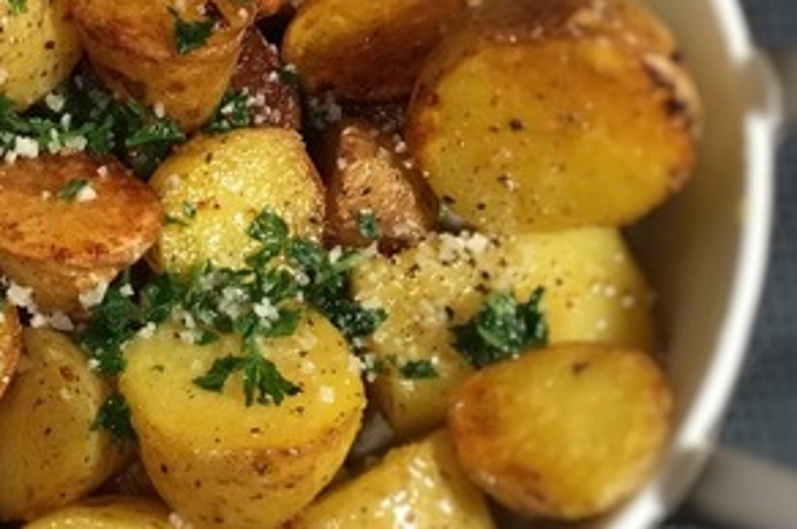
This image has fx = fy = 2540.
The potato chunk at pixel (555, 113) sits 0.39m from the camera.
